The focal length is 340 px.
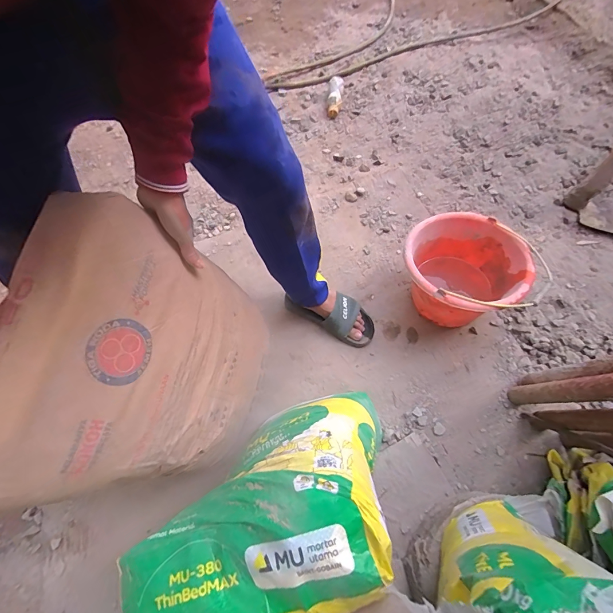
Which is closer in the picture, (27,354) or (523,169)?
(27,354)

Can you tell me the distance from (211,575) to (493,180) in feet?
4.281

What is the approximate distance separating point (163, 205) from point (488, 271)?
2.673ft

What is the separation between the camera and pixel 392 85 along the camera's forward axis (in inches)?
56.48

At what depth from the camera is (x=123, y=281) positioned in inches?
17.93

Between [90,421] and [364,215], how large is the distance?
37.62 inches

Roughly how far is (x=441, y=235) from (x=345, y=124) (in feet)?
2.297

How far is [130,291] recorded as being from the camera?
463 mm

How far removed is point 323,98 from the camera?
1.447m

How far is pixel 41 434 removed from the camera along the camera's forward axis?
1.235 ft

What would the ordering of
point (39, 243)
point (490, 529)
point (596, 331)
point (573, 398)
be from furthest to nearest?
point (596, 331)
point (573, 398)
point (490, 529)
point (39, 243)

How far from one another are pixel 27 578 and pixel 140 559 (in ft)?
1.800

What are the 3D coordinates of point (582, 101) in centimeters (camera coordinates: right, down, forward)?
(110.6, -81.9, 137.8)

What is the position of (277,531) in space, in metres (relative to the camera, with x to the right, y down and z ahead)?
(-0.034, 0.261, 0.400)

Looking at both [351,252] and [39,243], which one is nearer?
[39,243]

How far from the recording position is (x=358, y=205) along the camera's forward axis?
1.155 metres

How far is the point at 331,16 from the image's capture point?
174.2cm

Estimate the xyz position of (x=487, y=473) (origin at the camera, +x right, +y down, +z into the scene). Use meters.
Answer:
(0.402, 0.370, 0.763)

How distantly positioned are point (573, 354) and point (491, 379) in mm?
204

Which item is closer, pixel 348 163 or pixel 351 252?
pixel 351 252

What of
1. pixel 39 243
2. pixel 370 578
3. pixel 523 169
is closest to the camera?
pixel 370 578

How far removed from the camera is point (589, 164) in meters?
1.166

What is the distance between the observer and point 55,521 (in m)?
0.775
